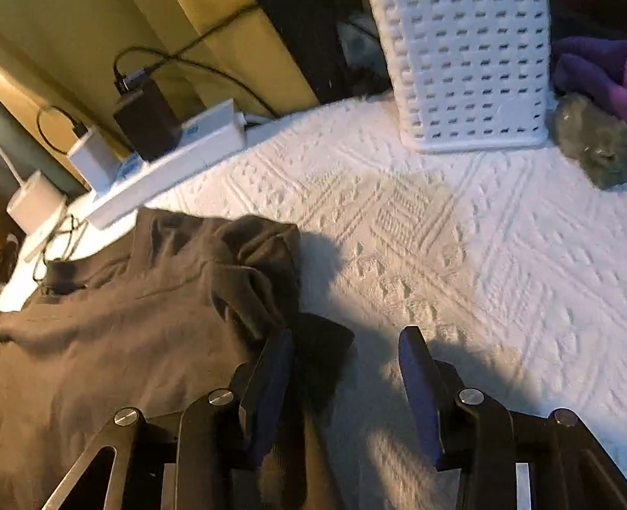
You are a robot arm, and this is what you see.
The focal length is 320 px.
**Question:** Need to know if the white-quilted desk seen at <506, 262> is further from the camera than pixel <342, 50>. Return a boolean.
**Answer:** false

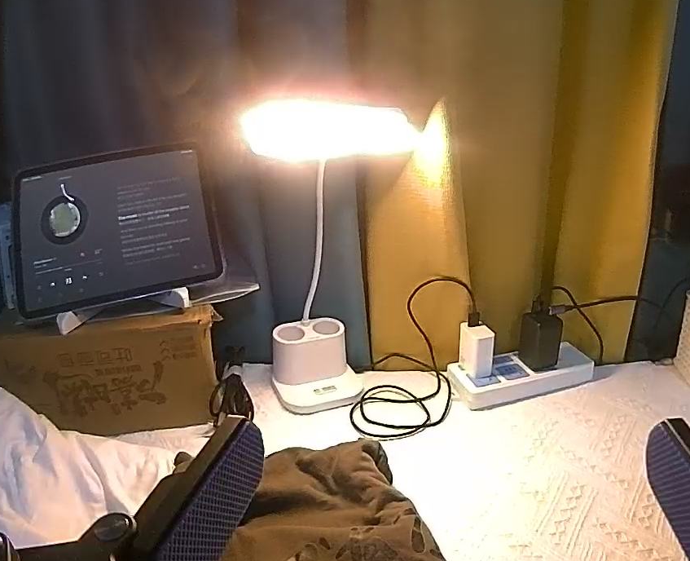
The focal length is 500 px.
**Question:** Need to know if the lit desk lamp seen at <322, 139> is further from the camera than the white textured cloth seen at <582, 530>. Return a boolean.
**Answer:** true

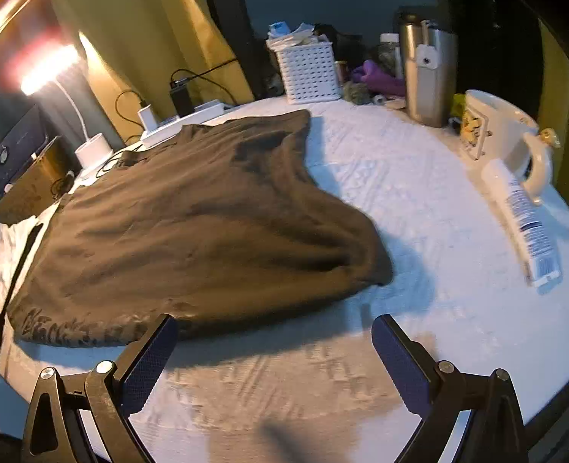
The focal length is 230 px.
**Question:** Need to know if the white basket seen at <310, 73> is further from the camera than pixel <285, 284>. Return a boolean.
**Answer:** true

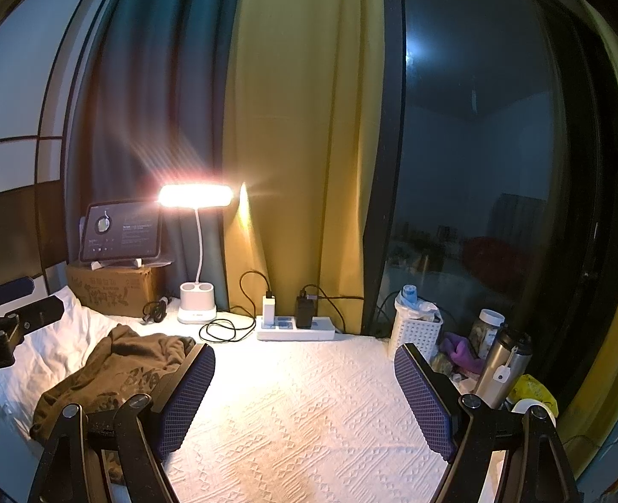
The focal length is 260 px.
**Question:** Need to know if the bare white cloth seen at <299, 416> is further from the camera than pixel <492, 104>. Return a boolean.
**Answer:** false

